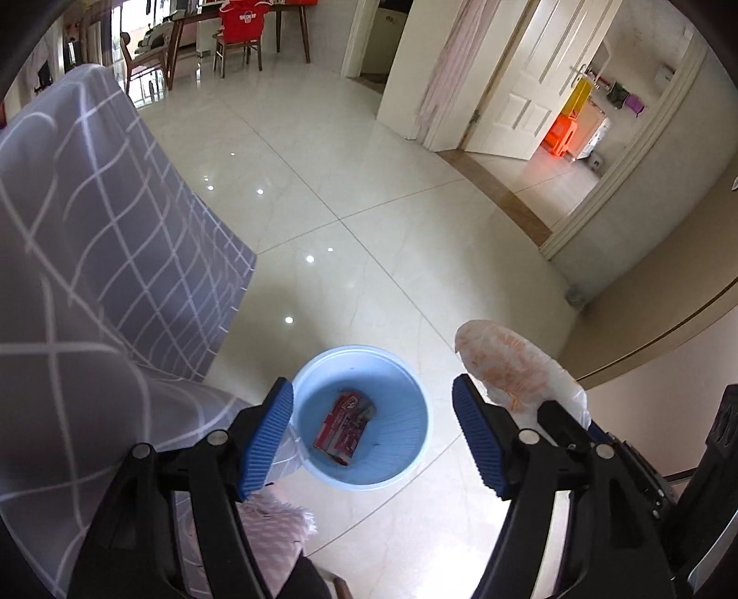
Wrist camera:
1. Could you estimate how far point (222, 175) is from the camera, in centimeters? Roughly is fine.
~98 centimeters
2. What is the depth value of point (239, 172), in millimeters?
~1011 millimeters
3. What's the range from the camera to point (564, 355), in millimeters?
~891 millimeters
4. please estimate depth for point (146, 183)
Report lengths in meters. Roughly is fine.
~0.14 meters
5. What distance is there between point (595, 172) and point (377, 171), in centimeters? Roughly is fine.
~368 centimeters
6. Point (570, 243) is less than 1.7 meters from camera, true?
Yep
